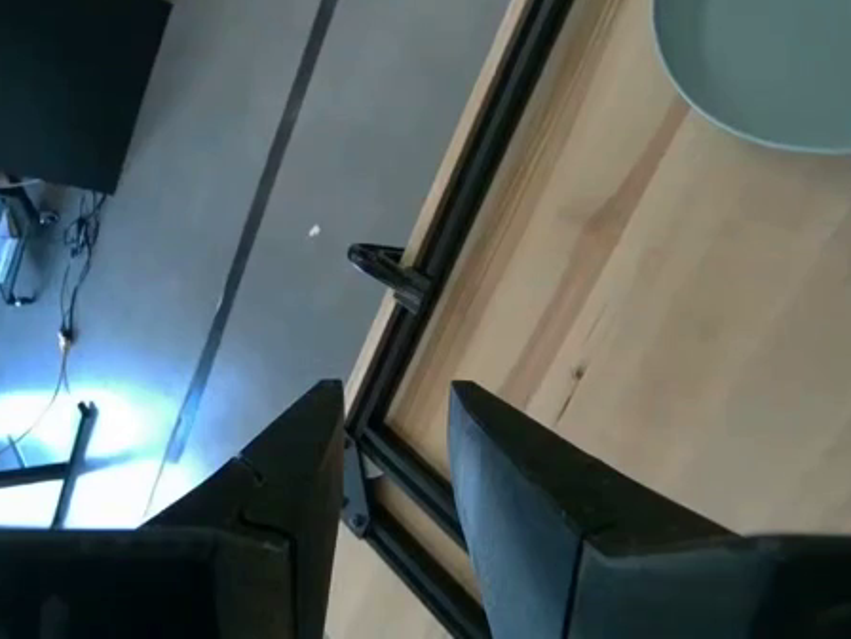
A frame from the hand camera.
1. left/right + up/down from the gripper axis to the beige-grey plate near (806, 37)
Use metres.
0.211 to the right; 0.075 up
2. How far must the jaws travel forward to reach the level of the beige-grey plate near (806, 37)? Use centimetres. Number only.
22.4
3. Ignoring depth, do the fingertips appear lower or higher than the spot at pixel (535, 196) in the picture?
lower
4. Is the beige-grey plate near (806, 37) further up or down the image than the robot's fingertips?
up
